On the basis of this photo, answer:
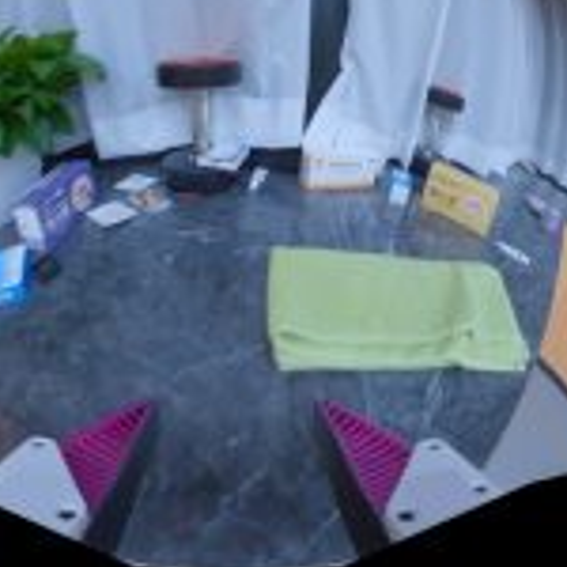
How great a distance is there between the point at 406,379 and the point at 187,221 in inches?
16.50

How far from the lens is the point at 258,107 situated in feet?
2.02

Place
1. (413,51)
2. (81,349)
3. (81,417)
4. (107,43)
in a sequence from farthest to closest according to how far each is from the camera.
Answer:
1. (413,51)
2. (107,43)
3. (81,349)
4. (81,417)

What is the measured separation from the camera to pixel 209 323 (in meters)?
0.38

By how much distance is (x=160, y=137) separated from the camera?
65.3cm

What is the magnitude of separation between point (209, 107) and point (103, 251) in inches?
14.96

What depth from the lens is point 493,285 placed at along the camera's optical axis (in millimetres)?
454

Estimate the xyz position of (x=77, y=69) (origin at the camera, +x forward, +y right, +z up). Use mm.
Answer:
(408, -351, 385)

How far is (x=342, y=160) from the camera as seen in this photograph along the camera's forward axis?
0.65m

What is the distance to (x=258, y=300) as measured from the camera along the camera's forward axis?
0.42 m

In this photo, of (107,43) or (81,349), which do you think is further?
(107,43)

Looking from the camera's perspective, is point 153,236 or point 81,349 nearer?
point 81,349

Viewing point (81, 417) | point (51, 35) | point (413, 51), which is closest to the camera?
point (81, 417)

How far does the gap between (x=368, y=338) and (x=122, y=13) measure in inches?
26.64

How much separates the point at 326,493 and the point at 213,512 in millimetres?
99

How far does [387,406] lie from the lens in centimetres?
32.1

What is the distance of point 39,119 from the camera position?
391 millimetres

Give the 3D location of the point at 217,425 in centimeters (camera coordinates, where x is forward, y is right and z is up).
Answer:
(28.7, -5.9, -13.4)

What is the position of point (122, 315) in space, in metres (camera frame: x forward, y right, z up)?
(0.372, -0.196, -0.040)

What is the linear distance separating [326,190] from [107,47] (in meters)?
0.54

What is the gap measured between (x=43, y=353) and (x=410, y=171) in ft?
3.04

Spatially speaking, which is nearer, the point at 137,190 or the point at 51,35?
the point at 51,35

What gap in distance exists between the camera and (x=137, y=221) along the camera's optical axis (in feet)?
1.73
